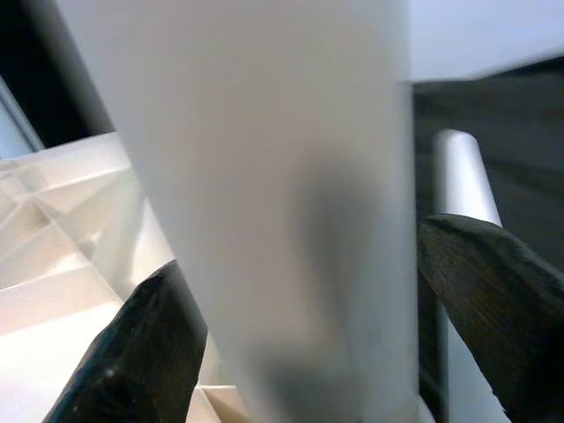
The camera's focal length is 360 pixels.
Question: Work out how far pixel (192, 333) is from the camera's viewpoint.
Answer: 81mm

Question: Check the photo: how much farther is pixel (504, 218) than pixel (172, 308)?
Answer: 128mm

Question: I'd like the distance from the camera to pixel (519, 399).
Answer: 64mm

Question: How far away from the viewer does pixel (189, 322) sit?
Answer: 80mm

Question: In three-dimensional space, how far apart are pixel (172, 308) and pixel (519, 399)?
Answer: 68mm

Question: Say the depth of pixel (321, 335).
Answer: 74mm

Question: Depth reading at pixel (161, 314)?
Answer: 71mm

